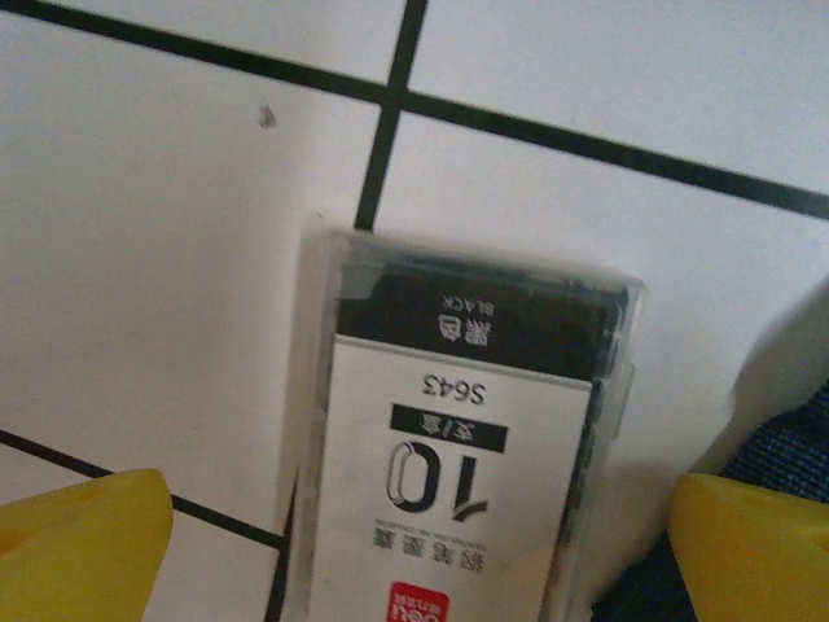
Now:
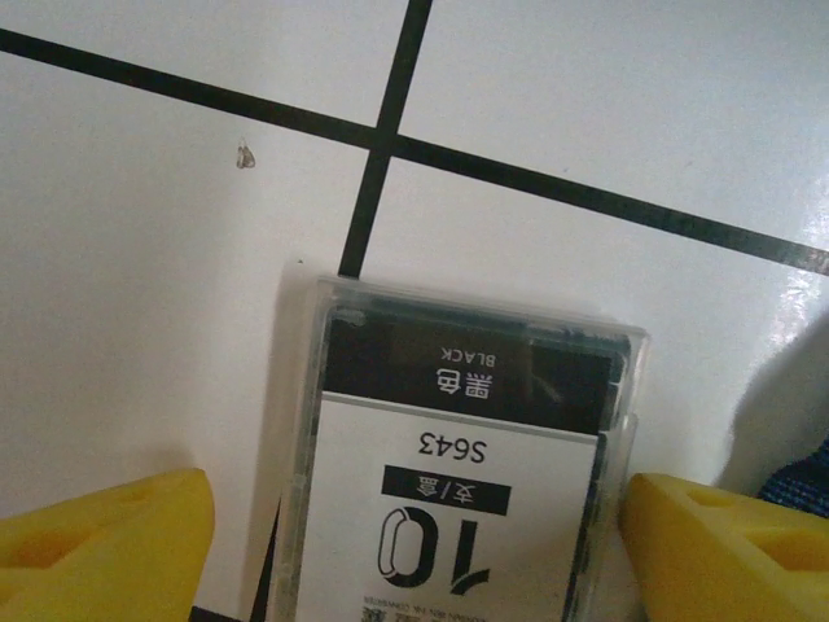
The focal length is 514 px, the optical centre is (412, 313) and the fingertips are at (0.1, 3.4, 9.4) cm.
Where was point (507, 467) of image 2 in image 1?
[504, 408]
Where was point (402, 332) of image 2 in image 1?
[408, 282]
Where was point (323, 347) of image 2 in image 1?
[336, 296]
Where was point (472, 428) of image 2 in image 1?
[472, 372]
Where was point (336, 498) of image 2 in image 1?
[350, 431]
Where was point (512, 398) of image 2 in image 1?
[510, 345]
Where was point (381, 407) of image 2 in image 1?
[389, 351]
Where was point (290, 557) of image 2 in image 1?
[312, 482]
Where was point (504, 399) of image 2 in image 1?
[502, 346]
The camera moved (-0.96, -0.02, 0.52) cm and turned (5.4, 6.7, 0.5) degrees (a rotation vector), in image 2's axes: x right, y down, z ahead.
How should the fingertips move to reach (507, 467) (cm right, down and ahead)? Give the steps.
In image 1: (504, 408)
Lens distortion: small
Without the rotation = (504, 408) rotated by (-5.4, -6.7, -0.5) degrees = (445, 457)
Disparity in x = 445 − 507 = -62 px
Pixels from centre = 445 − 412 = 33 px
Depth = (focal length × move right − pixels from centre × move ahead) / disparity = (514 × (-0.96) − 33 × 0.52) / (-62) = (-493.44 − 17.16) / (-62) = -510.6 / (-62) = 8.2 cm
Right of the camera = (x − centre x) × depth / focal length = (507 − 412) × 8.2 / 514 = 1.5 cm
Down from the camera = (y − centre y) × depth / focal length = (467 − 313) × 8.2 / 514 = 2.5 cm
From the fingertips = (right, down, depth) − fingertips = (1.5, 2.5, 8.2) − (0.1, 3.4, 9.4) = (1.4, -0.9, -1.2) cm
Would closing now pinch that exact spot? maybe
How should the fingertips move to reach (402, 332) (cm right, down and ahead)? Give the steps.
In image 1: (408, 282)
Lens distortion: small
Without the rotation = (408, 282) rotated by (-5.4, -6.7, -0.5) degrees = (347, 331)
Disparity in x = 347 − 402 = -55 px
Pixels from centre = 347 − 412 = -65 px
Depth = (focal length × move right − pixels from centre × move ahead) / disparity = (514 × (-0.96) − (-65) × 0.52) / (-55) = (-493.44 − (-33.8)) / (-55) = -459.64 / (-55) = 8.4 cm
Right of the camera = (x − centre x) × depth / focal length = (402 − 412) × 8.4 / 514 = -0.2 cm
Down from the camera = (y − centre y) × depth / focal length = (332 − 313) × 8.4 / 514 = 0.3 cm
From the fingertips = (right, down, depth) − fingertips = (-0.2, 0.3, 8.4) − (0.1, 3.4, 9.4) = (-0.3, -3.1, -1.0) cm
Would closing now pinch that exact spot? no
